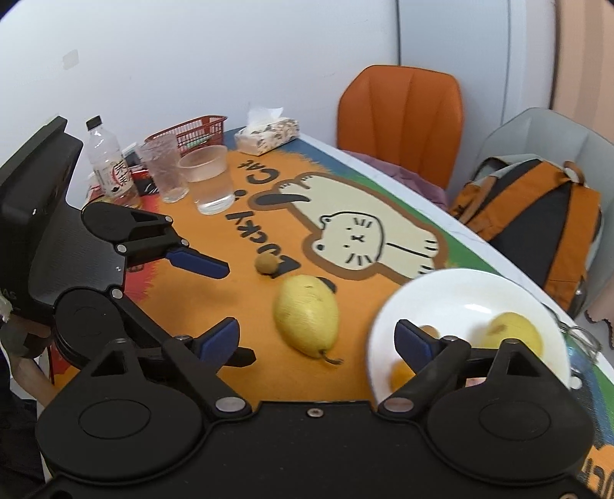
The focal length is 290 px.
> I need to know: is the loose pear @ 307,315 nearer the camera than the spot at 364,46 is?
Yes
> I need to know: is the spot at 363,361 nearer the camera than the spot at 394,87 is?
Yes
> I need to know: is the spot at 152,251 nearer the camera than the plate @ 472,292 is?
Yes
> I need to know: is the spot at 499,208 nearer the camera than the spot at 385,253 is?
No
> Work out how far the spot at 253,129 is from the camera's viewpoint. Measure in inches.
25in
